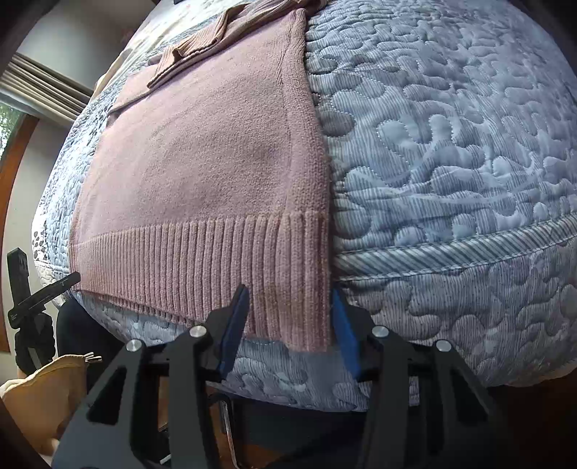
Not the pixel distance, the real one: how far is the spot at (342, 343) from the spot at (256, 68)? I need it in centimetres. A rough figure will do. around 23 centimetres
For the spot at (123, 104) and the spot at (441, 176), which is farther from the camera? the spot at (123, 104)
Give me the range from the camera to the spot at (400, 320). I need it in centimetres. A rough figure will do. around 11 centimetres
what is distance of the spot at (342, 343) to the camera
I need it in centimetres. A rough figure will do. around 9 centimetres
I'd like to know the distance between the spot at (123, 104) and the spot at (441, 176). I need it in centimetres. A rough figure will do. around 53 centimetres
